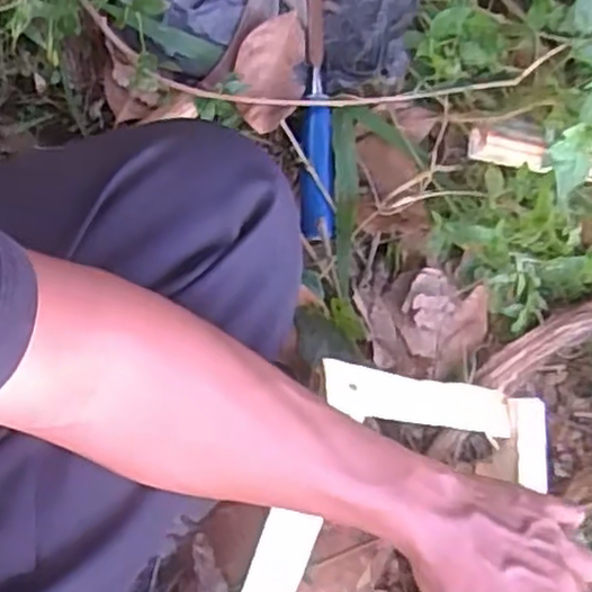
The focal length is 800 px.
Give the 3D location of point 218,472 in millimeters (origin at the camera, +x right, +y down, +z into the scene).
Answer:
(-36, 81, 374)

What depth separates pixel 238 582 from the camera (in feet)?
1.74

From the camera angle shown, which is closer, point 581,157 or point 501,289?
point 581,157

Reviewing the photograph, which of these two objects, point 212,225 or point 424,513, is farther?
point 424,513

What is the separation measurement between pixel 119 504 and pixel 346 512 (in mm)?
116

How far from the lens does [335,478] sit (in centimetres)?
40.5

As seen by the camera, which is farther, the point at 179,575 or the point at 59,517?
the point at 179,575

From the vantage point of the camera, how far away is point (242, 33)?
22.94 inches

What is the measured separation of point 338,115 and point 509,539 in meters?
0.31

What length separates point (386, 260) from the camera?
59.7 cm

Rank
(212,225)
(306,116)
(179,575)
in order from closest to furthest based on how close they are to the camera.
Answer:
(212,225) → (179,575) → (306,116)

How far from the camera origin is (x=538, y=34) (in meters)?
0.60

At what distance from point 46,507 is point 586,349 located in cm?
41.2

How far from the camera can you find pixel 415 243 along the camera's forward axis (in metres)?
0.61

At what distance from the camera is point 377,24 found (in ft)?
1.89

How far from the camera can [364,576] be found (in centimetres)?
54.8

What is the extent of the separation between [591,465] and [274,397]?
32.4cm

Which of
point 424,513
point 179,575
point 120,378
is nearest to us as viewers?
point 120,378

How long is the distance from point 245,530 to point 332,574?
6.7 centimetres

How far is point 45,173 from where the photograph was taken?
0.39 meters

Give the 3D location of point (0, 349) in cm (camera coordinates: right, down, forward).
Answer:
(-10.2, 1.9, 27.0)

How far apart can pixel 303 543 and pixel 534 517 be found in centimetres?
14.0

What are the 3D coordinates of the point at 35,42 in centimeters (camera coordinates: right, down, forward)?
(-19.0, -18.5, 56.0)
